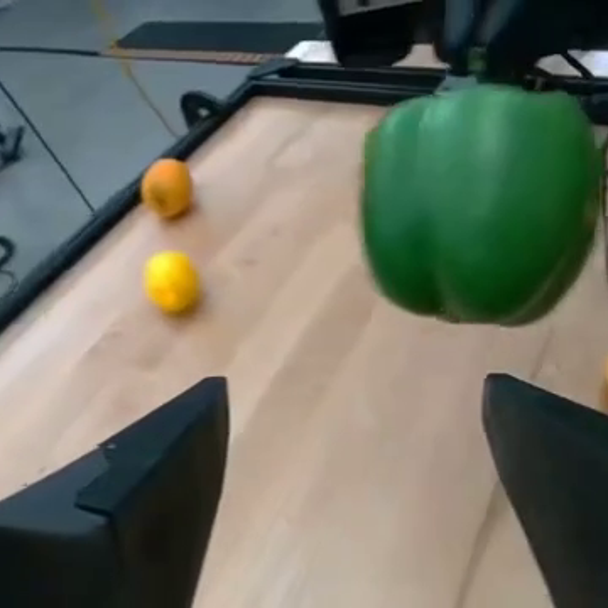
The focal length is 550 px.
From the gripper camera's point of view, where exactly is the green pepper? Please answer with x, y, z in cm using the axes x right, y forward, z up.
(5.2, 15.5, 4.3)
